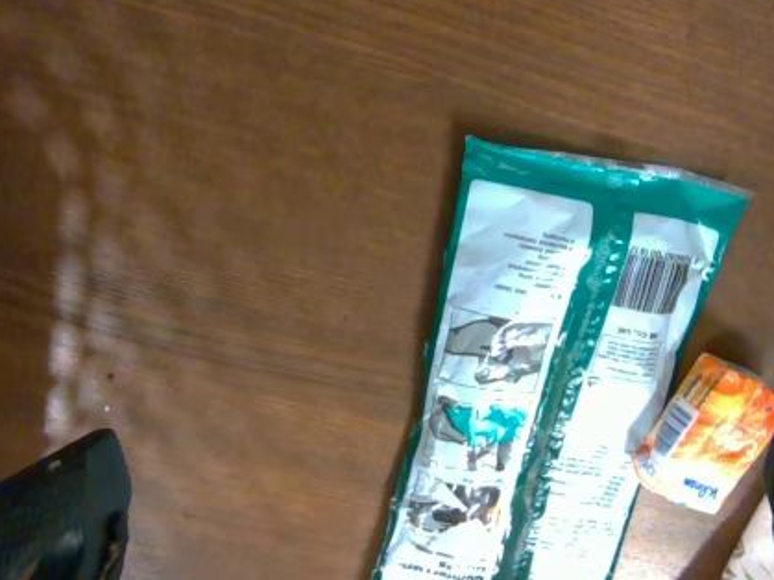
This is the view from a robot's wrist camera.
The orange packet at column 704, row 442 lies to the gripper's right.
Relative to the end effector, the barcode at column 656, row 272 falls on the right.
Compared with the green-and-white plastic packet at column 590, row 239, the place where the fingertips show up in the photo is lower.
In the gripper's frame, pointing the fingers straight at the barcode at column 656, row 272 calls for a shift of 4.2 in to the right and 2.6 in down.
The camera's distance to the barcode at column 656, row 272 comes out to 11.4 in.
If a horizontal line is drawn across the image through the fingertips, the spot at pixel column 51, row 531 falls below it.
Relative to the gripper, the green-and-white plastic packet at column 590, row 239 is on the right.
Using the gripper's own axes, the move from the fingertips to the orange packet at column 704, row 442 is 5.3 in to the right, 5.7 in down and 6.1 in forward.
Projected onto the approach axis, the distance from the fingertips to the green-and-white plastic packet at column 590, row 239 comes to 7.3 in.
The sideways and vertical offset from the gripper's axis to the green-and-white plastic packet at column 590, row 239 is 2.9 in to the right and 1.8 in down.
